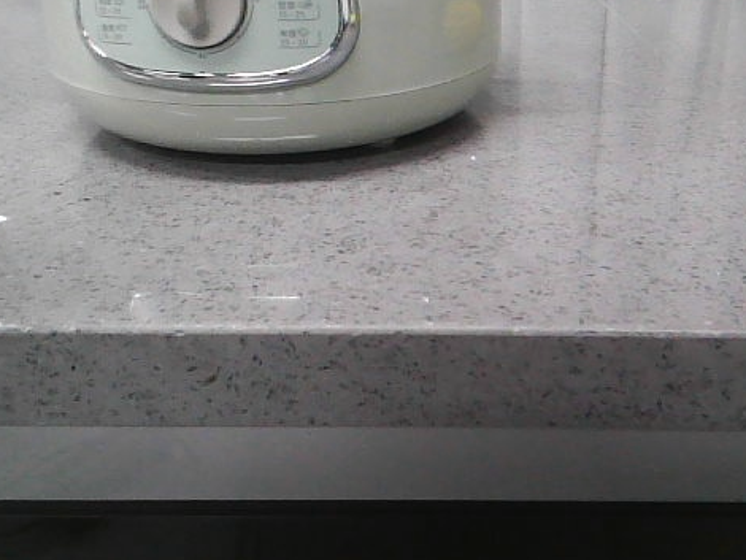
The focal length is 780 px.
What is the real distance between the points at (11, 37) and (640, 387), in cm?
84.0
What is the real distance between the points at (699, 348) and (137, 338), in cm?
18.2
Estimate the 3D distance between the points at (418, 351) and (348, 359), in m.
0.023
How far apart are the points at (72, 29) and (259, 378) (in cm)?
20.5
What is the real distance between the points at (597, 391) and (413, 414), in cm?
6.2
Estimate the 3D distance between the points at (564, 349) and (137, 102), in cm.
22.2
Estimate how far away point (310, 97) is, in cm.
34.4
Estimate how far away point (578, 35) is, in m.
0.842
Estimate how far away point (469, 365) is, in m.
0.256
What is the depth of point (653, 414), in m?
0.263
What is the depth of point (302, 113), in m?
0.346
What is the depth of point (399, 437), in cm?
29.3
